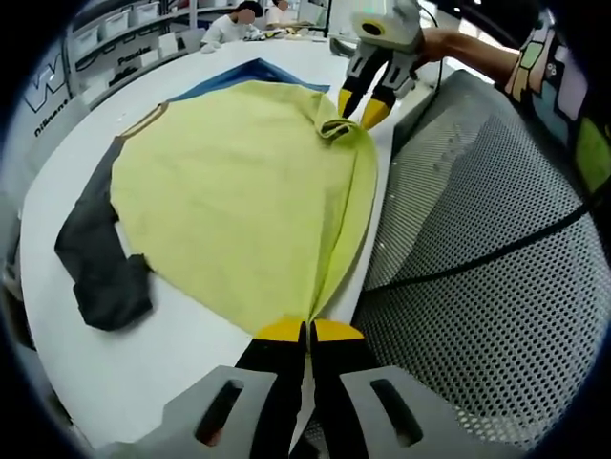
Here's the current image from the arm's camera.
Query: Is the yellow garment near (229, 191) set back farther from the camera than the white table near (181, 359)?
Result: Yep.
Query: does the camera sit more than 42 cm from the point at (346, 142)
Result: Nope.
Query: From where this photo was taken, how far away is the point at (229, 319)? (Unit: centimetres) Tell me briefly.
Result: From the viewpoint of this photo, the point at (229, 319) is 12.0 cm away.
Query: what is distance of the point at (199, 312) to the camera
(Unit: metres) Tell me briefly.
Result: Relative to the camera, the point at (199, 312) sits at a depth of 0.118 m.
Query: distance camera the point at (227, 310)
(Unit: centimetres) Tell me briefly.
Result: In camera coordinates, the point at (227, 310) has a depth of 12.3 cm.
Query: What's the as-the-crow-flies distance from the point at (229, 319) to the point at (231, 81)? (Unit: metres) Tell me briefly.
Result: Taking depth into account, the point at (229, 319) and the point at (231, 81) are 0.443 m apart.
